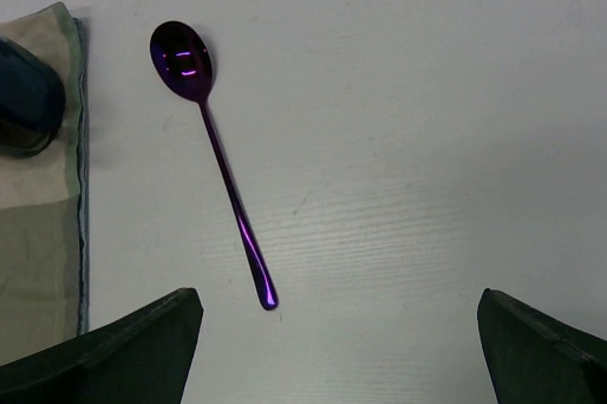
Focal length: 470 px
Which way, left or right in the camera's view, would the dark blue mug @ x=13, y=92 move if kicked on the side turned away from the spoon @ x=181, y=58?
Right
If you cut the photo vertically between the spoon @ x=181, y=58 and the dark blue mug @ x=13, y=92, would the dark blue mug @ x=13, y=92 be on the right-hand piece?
No
